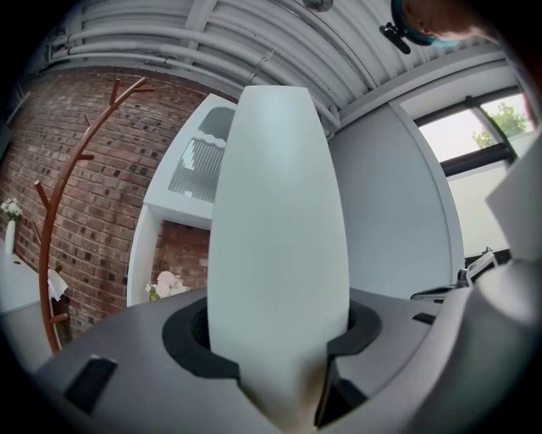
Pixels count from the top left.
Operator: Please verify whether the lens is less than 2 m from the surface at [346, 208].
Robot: Yes.
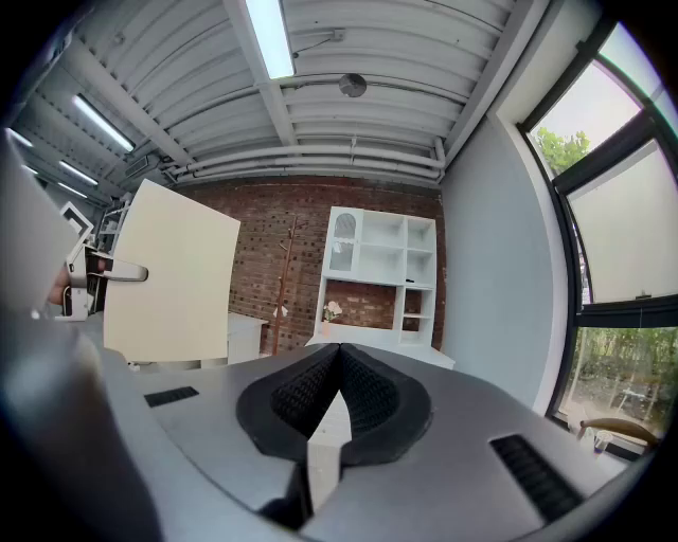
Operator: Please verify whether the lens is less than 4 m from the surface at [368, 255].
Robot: Yes.
